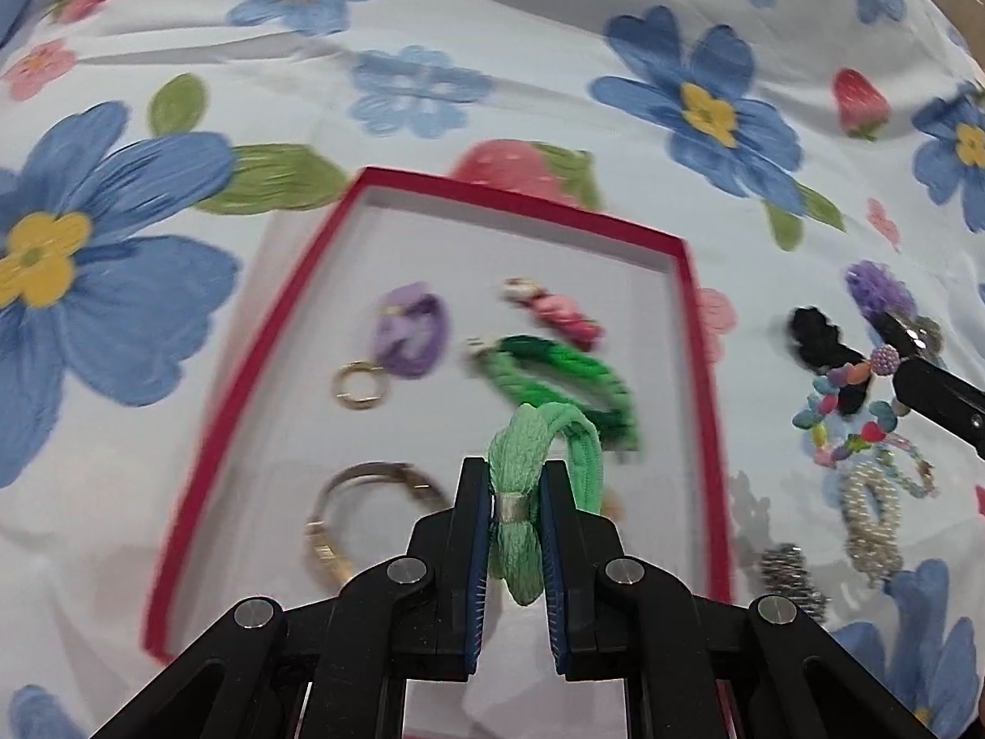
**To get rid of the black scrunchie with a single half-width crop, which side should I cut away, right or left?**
right

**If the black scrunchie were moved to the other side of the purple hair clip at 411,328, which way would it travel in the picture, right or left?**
left

